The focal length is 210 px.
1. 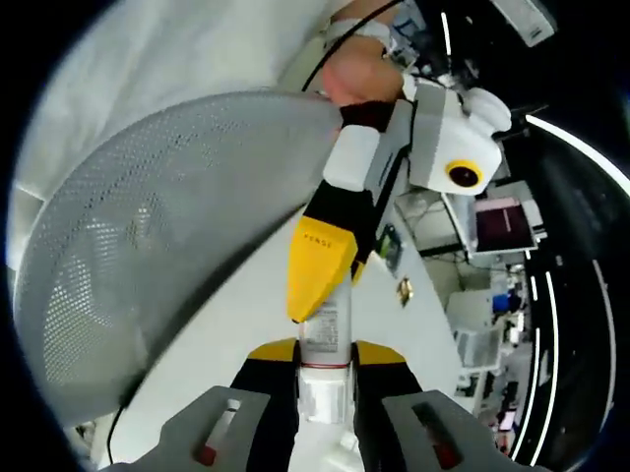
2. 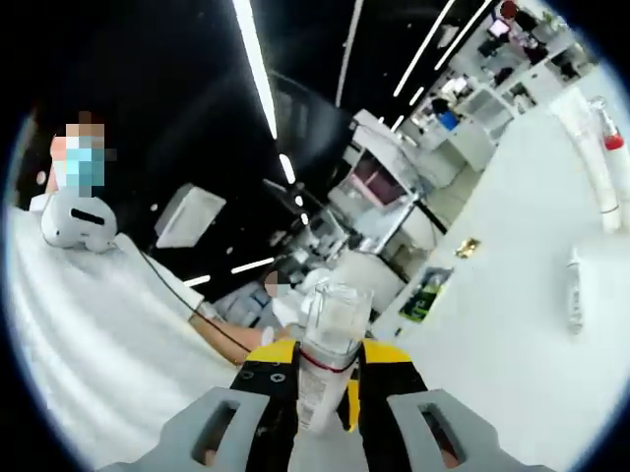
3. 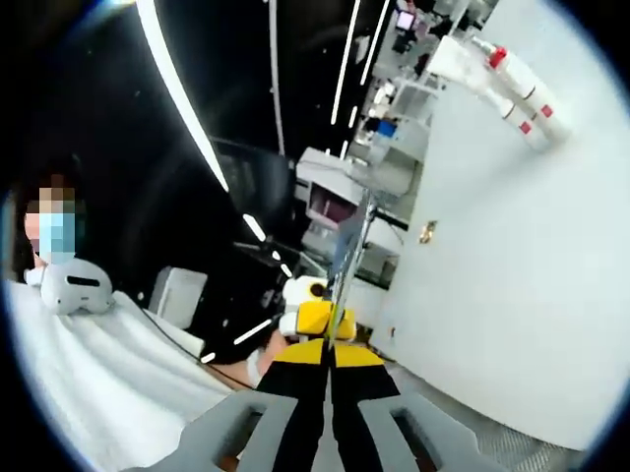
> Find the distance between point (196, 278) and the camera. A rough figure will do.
Looks like 2587 millimetres.
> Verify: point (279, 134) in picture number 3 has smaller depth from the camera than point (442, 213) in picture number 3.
no
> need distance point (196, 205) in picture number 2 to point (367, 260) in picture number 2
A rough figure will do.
They're about 2299 millimetres apart.
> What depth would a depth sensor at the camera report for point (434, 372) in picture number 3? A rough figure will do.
230 millimetres from the camera.
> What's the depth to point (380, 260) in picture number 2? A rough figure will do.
1744 millimetres, roughly.
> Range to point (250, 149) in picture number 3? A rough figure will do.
Looks like 605 millimetres.
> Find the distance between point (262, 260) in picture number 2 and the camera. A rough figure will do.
4588 millimetres.
